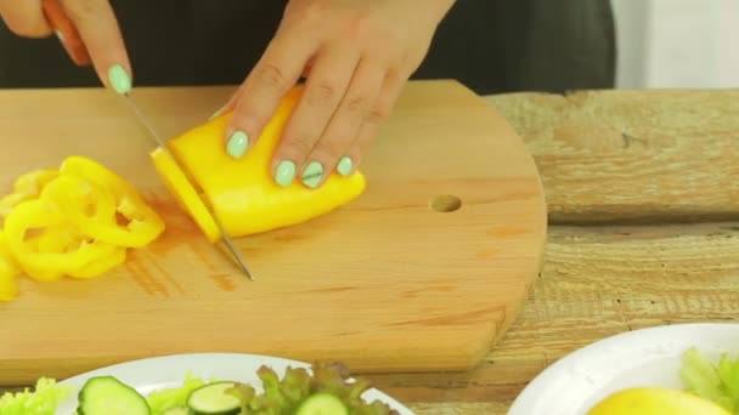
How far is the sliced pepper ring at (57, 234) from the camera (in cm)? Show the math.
Endpoints: (8, 212), (105, 271)
Real size ≈ 5.5 cm
Apparent size = sqrt((105 - 8)^2 + (271 - 212)^2) = 114 px
Focal length ≈ 1800 px
Distance from the camera = focal length * real size / apparent size = 1800 * 5.5 / 114 = 86.8 cm
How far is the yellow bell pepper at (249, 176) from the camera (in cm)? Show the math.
Endpoints: (205, 235), (361, 172)
Real size ≈ 8.4 cm
Apparent size = sqrt((361 - 205)^2 + (235 - 172)^2) = 168 px
Distance from the camera = focal length * real size / apparent size = 1800 * 8.4 / 168 = 90.0 cm
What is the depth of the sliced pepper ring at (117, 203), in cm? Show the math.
Endpoints: (62, 161), (146, 245)
Real size ≈ 5.9 cm
Apparent size = sqrt((146 - 62)^2 + (245 - 161)^2) = 119 px
Distance from the camera = focal length * real size / apparent size = 1800 * 5.9 / 119 = 89.2 cm
